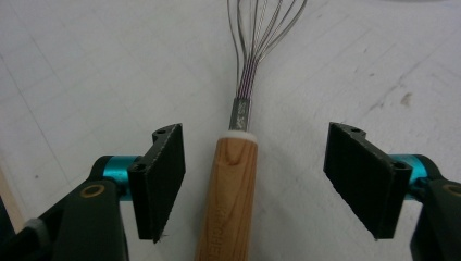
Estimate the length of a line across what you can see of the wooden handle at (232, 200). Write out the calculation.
Physical size: about 1.9 cm
Edges: (208, 198), (251, 202)
Size in pixels = sqrt((251 - 208)^2 + (202 - 198)^2) = 43 px
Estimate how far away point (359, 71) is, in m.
0.152
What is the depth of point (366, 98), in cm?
14.3
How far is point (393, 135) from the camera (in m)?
0.133
